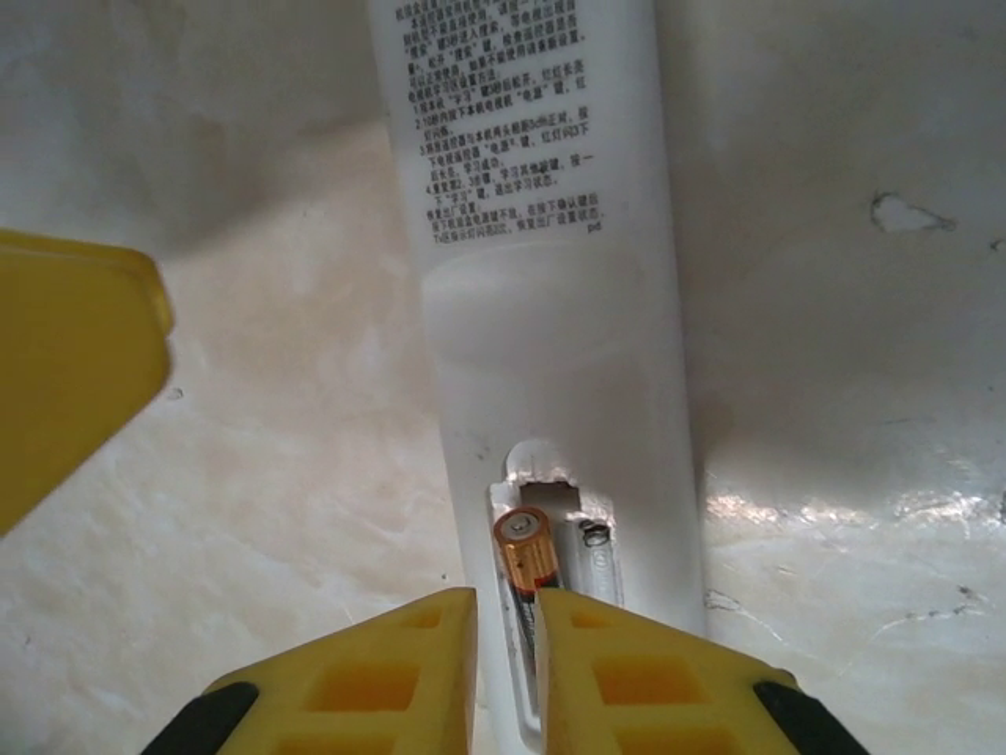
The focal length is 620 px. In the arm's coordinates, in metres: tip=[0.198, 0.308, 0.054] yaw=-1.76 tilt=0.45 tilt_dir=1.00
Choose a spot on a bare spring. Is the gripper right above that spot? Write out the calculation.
Bare spring: at (594, 535)
Going straight down, the gripper lands at: (554, 549)
Error right in the picture ≈ 0.006 m
Error up in the picture ≈ 0.002 m
Picture right, in the arm's axes = (cos(yaw), sin(yaw)) = (cos(-1.76), sin(-1.76)) = (-0.188, -0.982)
Picture up, in the arm's axes = (-sin(yaw), cos(yaw)) = (0.982, -0.188)
Move = error right × picture right + error up × picture up = 0.006 × (-0.188, -0.982) + 0.002 × (0.982, -0.188) = (0.001, -0.006) m
New position = tip + move = (0.198, 0.308) + (0.001, -0.006) = (0.199, 0.302) m
Length of the move = √(0.001² + (-0.006)²) = 0.006 m
Lined up (within 0.02 m)? 0.006 < 0.02, so yes
